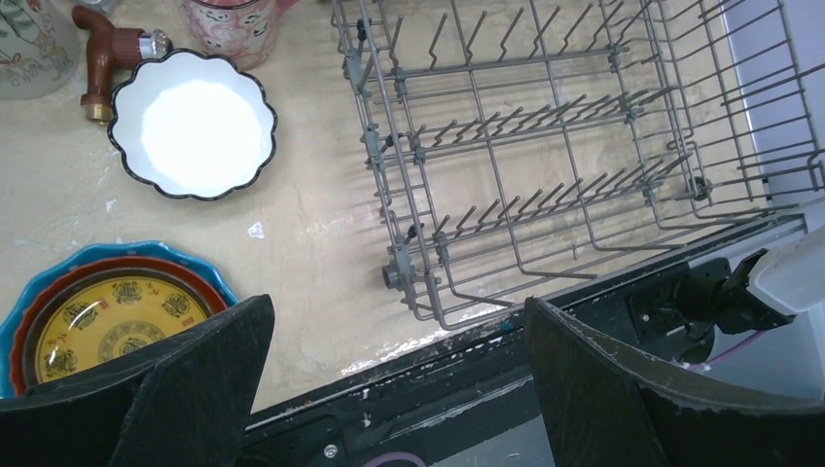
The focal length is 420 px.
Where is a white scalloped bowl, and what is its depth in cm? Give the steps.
Pixel: (194, 122)
Edges: (152, 185), (233, 64)
Size in pixels = sqrt((233 - 152)**2 + (185 - 64)**2) = 146 px
Physical size ~ 13.6 cm
Depth = focal length * physical size / size in pixels = 420 * 13.6 / 146 = 39.1 cm
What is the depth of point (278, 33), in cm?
45.1
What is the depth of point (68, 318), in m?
0.368
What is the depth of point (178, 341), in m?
0.098
